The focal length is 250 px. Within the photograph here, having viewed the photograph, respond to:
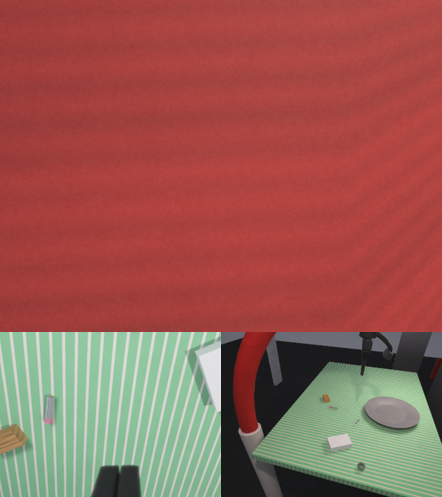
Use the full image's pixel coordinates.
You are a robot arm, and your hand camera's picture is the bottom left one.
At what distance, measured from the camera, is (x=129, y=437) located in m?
0.40

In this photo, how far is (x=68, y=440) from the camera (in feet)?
1.34

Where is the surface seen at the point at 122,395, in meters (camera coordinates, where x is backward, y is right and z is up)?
(-0.358, 0.018, 0.028)

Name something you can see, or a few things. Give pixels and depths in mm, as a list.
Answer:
- battery (49, 409): 368 mm
- block (4, 440): 391 mm

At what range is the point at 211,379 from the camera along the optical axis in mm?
310

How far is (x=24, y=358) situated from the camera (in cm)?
34.2

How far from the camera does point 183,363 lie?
32.6cm

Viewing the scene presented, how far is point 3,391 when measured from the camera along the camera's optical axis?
371 millimetres

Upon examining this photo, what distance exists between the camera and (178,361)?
0.33 m

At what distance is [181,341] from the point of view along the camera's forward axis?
31.1cm

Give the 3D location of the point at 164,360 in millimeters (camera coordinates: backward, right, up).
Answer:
(-327, 72, 72)
